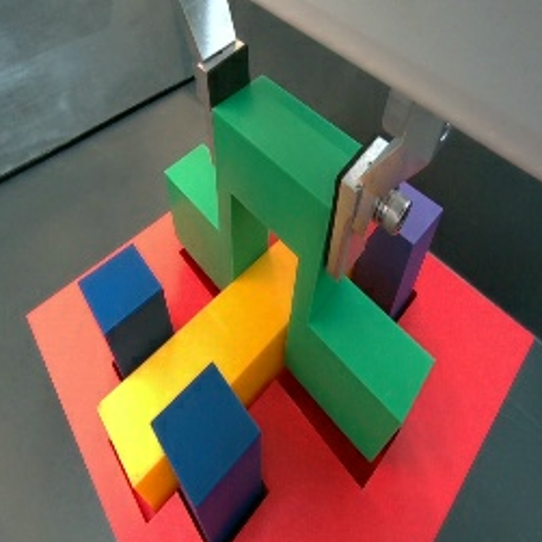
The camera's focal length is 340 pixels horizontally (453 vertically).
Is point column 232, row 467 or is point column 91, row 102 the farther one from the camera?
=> Point column 91, row 102
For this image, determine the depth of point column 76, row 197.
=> Roughly 35.2 centimetres
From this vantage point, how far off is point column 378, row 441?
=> Roughly 15.2 centimetres
